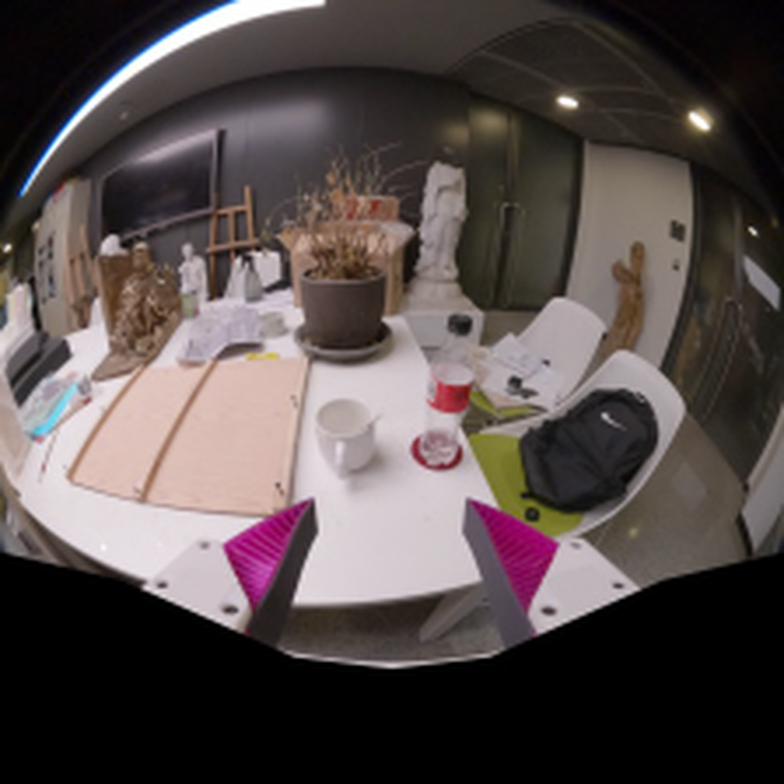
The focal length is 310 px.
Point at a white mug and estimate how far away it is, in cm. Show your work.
Location: (344, 421)
Edge pixels: (346, 400), (346, 474)
Apparent size = 474 - 400 = 74 px
True size ≈ 11.8 cm
Distance = focal length × true size / apparent size = 310 × 11.8 / 74 = 49.4 cm
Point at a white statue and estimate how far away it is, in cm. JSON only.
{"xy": [190, 271], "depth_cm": 200.2}
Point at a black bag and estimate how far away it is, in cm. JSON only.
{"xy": [586, 460], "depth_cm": 72.0}
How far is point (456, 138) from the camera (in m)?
2.136
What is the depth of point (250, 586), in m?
0.074
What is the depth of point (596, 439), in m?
0.710
